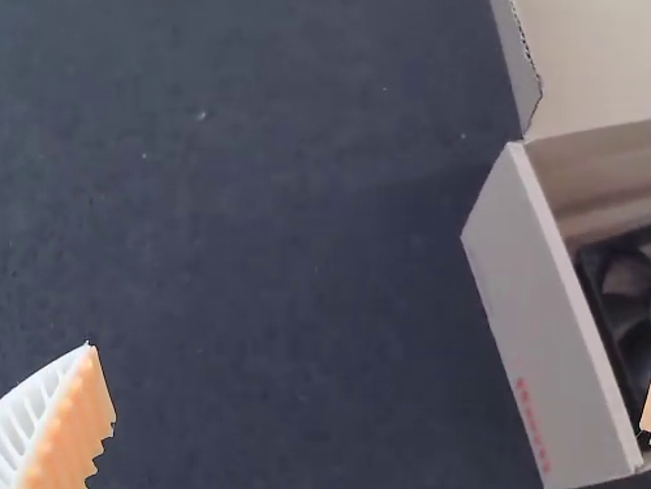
The spot at <255, 214> or the spot at <629, 134>: which one is farther away from the camera? -> The spot at <255, 214> is farther.
The spot at <443, 134> or the spot at <508, 416>: which one is farther away from the camera? -> The spot at <443, 134> is farther.
How far off is the spot at <237, 116> from whoever took this picture in cm? -> It's about 35.5 centimetres away.
I'm wondering how far the spot at <255, 214> is from the spot at <350, 286>. Measure in cm. -> Approximately 5.6 centimetres.
Need depth of the spot at <132, 51> from the camera. Measure in cm. -> The depth is 37.0 centimetres.
depth from camera for the spot at <350, 286>
Measure in cm. -> 32.2 centimetres, roughly.
